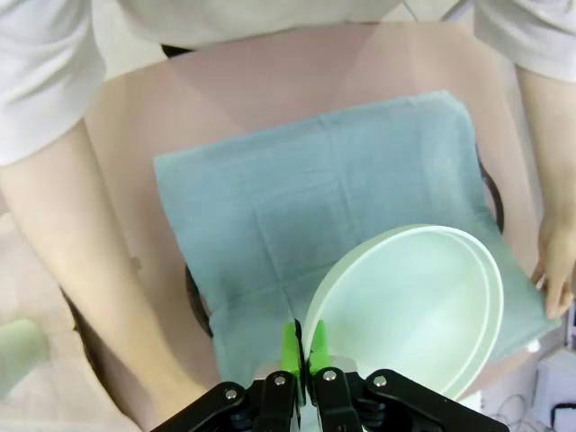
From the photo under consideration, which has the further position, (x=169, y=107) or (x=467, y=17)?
(x=467, y=17)

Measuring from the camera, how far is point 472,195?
1.266 ft

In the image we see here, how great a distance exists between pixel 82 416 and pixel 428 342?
1.440 ft

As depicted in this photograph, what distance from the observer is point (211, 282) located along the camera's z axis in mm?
351

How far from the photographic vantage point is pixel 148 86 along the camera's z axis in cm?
34.5

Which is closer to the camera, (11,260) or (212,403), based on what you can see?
(212,403)

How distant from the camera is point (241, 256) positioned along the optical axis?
35.5cm

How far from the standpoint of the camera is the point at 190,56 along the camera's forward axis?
354 mm

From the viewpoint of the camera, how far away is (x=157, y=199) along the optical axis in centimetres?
35.7

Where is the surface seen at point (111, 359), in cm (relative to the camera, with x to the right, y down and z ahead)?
(-21.9, 17.4, 35.1)

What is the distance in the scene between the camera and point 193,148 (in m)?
0.363

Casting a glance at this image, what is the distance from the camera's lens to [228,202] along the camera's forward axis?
0.349 metres

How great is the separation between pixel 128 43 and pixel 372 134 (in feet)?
3.772

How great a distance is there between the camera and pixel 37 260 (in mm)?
323

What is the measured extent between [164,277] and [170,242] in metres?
0.042

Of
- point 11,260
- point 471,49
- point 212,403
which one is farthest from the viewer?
point 471,49

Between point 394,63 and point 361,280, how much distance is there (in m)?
0.390

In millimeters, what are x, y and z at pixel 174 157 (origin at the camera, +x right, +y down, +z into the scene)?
(-118, -70, 336)

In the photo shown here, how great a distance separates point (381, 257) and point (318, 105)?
293 mm

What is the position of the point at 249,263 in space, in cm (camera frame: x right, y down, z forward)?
(-3.7, 4.4, 35.7)

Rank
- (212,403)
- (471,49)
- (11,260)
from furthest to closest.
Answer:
(471,49) → (11,260) → (212,403)

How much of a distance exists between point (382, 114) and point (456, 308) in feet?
0.895

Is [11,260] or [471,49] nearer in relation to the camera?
[11,260]
